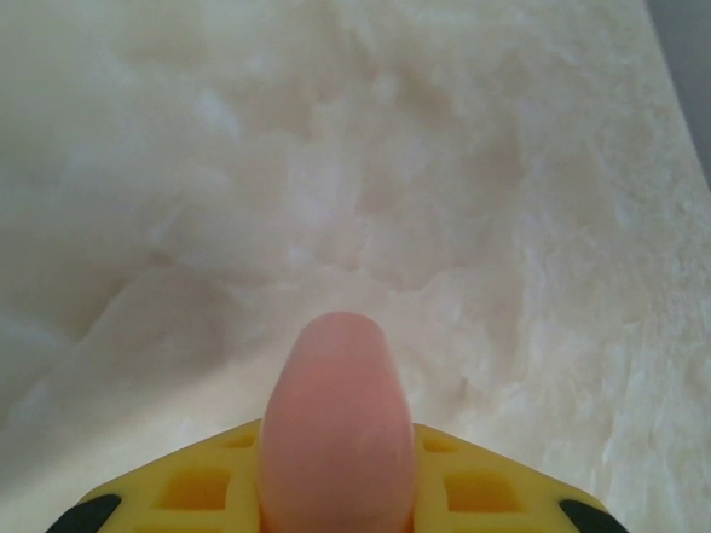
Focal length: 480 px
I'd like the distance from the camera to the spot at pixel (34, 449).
4.2 in.
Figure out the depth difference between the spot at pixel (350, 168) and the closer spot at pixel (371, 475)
4.8 in.
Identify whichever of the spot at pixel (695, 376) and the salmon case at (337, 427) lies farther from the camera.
The spot at pixel (695, 376).
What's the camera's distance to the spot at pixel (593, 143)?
12.2 in.
